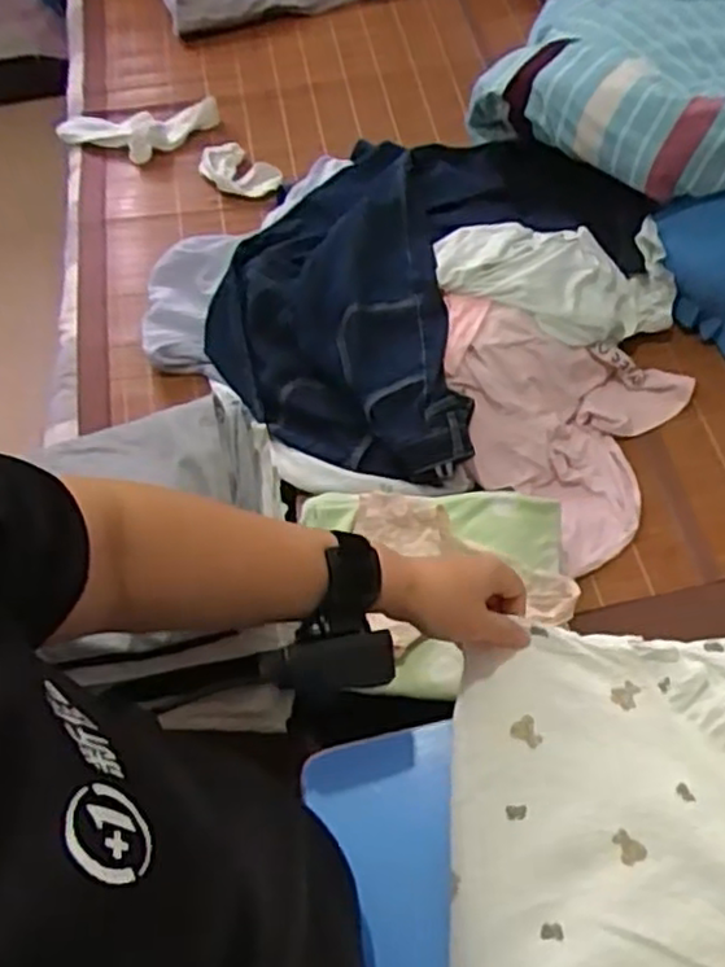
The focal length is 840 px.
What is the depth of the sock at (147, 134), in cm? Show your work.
Opposite edges: (62, 141), (219, 117)
Real size ≈ 27.7 cm
Size in pixels = √((219 - 62)² + (141 - 117)²) = 159 px
Depth = focal length · real size / size in pixels = 840 · 27.7 / 159 = 146.3 cm
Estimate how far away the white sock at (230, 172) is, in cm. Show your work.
Opposite edges: (204, 149), (274, 193)
Real size ≈ 14.0 cm
Size in pixels = √((274 - 204)² + (193 - 149)²) = 83 px
Depth = focal length · real size / size in pixels = 840 · 14.0 / 83 = 141.7 cm
